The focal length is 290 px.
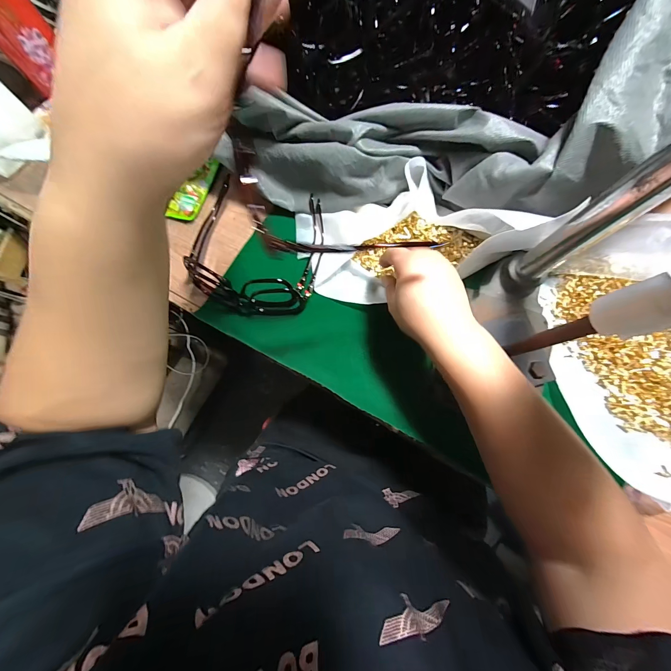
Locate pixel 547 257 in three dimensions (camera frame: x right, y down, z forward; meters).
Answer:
(0.207, -0.077, 0.283)

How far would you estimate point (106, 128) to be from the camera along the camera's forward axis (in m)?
0.106

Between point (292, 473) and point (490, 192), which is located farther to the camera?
point (292, 473)

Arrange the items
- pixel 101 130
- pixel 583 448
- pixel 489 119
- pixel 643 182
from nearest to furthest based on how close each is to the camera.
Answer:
pixel 101 130, pixel 643 182, pixel 583 448, pixel 489 119

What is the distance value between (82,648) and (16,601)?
3.4 centimetres

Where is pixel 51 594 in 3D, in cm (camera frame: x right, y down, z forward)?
(-12.3, 11.2, 12.6)

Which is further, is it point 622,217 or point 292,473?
point 292,473

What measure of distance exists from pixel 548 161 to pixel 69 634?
0.427 meters

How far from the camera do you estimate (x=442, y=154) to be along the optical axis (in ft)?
1.082

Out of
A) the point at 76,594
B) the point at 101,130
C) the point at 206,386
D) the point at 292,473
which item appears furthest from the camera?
the point at 206,386

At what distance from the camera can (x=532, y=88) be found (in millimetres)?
322

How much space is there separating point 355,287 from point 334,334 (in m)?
0.066

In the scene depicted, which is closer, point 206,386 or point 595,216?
point 595,216

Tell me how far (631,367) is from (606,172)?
22.1cm

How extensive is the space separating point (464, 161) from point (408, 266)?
6.26 inches

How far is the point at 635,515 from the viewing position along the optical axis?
0.203 metres

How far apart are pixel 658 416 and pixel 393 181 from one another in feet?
1.310

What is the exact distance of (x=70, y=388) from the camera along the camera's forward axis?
17.1cm

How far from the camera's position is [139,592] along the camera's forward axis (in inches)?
5.74

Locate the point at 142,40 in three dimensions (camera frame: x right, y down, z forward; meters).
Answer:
(-0.065, -0.100, 0.098)

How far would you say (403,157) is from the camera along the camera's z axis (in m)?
0.323

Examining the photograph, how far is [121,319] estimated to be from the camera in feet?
0.562

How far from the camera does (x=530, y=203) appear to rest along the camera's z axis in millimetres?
286
